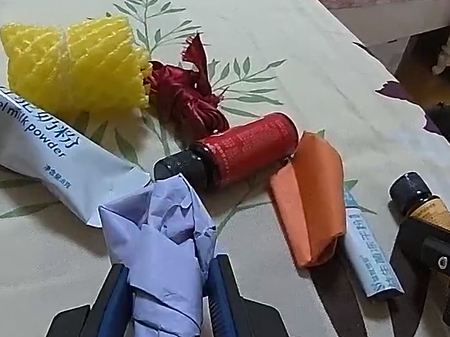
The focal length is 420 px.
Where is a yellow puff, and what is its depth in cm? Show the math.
Location: (87, 66)
Opposite edges: (73, 24), (79, 112)
Span in the image = sqrt((79 - 73)**2 + (112 - 24)**2) = 88 px
Physical span ~ 4.3 cm
Distance = focal length * physical span / span in the image = 420 * 4.3 / 88 = 20.5 cm
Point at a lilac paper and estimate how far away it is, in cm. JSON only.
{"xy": [160, 230], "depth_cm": 12.2}
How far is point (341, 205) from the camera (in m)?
0.163
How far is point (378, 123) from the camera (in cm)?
24.8
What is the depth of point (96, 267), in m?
0.157
